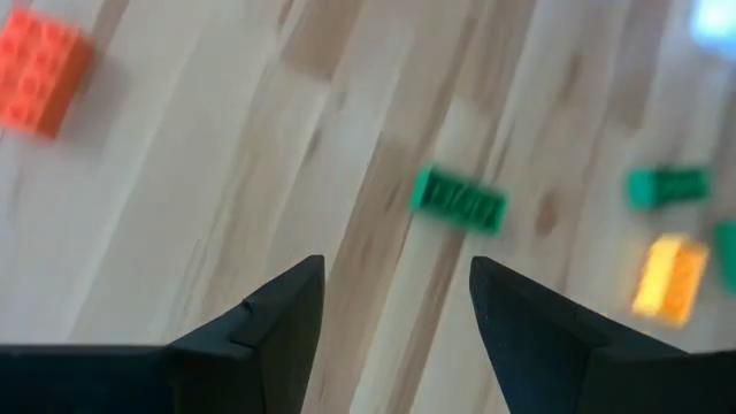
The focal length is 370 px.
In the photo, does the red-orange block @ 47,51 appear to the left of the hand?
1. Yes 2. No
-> 1.
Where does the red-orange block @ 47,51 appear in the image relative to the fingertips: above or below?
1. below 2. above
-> 2.
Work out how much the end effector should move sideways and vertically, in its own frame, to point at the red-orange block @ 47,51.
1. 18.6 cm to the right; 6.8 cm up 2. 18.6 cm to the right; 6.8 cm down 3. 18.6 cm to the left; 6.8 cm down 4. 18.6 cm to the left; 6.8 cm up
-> 4.
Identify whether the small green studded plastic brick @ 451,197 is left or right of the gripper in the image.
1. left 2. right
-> 2.
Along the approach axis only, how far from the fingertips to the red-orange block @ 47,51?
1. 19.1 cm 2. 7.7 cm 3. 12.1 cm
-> 3.
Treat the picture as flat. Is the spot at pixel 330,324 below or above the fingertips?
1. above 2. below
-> 2.
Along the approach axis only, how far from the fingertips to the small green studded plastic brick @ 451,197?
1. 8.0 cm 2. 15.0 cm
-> 2.
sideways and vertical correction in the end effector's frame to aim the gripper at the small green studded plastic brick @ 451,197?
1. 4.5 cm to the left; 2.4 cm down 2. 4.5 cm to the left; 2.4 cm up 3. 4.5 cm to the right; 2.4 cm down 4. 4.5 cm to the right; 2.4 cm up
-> 3.
